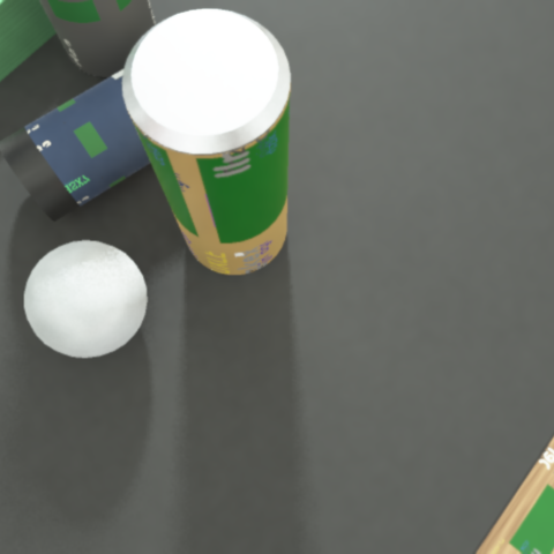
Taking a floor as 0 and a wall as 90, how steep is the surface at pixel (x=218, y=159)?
90°
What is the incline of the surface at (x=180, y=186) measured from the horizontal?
90°
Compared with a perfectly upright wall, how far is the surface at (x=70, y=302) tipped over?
70°
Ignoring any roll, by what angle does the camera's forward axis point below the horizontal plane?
73°
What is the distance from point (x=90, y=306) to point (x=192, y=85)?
110 millimeters
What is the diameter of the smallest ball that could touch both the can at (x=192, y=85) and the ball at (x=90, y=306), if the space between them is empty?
26 millimeters
